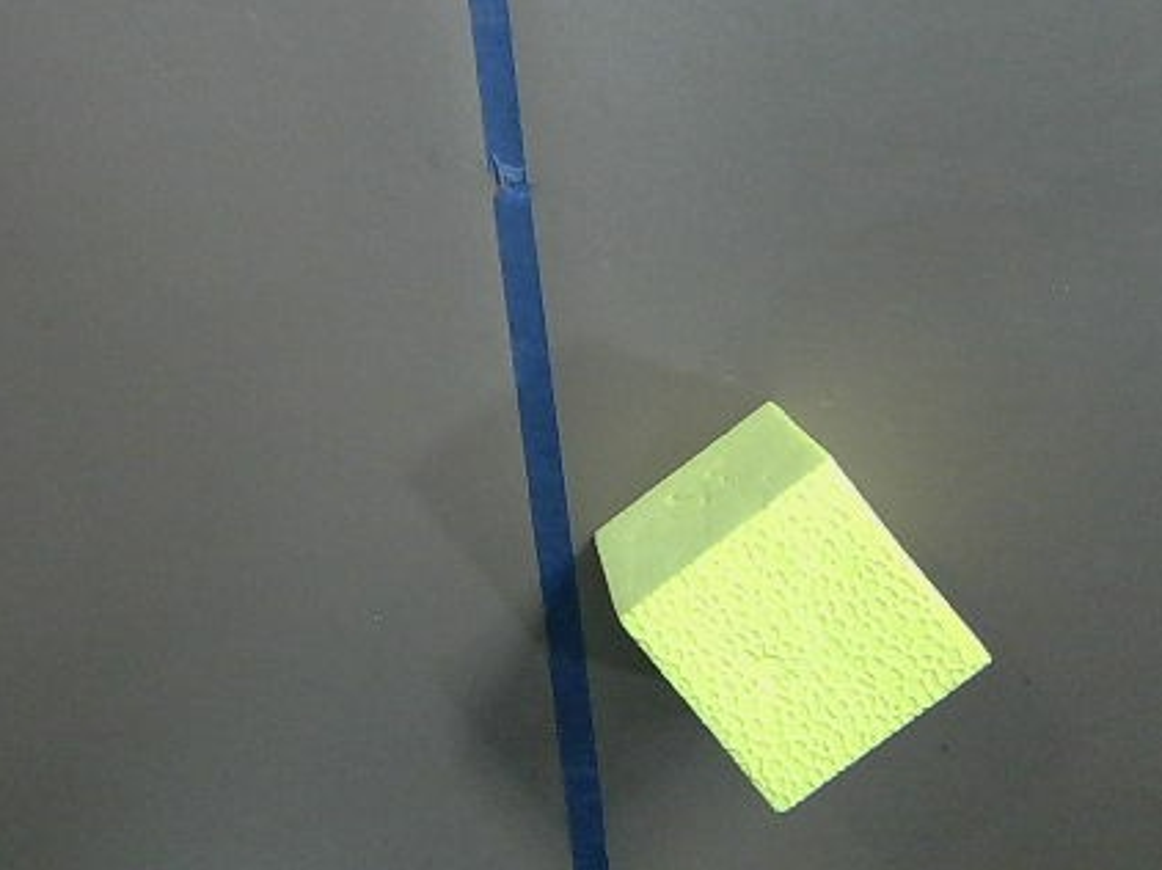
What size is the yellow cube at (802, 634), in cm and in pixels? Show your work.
Actual size: about 8.0 cm
Edges: (673, 474), (884, 736)
Size in pixels = sqrt((884 - 673)^2 + (736 - 474)^2) = 336 px
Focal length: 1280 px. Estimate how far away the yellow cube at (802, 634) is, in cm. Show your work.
Depth = focal length * actual size / size in pixels = 1280 * 8.0 / 336 = 30.5 cm
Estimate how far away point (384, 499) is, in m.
0.344
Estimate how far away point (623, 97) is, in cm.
33.1
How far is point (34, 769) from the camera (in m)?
0.354
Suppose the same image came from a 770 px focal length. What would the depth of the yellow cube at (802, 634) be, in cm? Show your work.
Depth = focal length * actual size / size in pixels = 770 * 8.0 / 336 = 18.3 cm
